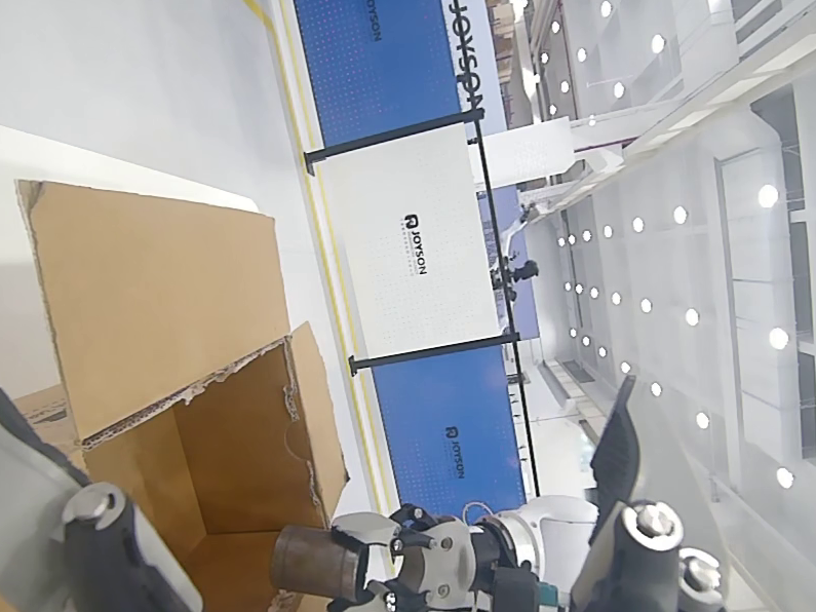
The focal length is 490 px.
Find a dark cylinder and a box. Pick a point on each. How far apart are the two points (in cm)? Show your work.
Dark cylinder: at (313, 560), depth ≈ 38.0 cm
Box: at (171, 353), depth ≈ 29.9 cm
Difference across the image ≈ 17.5 cm
Depth difference = 38.0 - 29.9 = 8.1 cm
Straight-line distance = √(difference across the image² + depth difference²) = √(17.5² + 8.1²) = 19.3 cm
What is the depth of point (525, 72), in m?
6.937
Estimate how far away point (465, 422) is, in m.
3.420
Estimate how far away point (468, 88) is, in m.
2.980
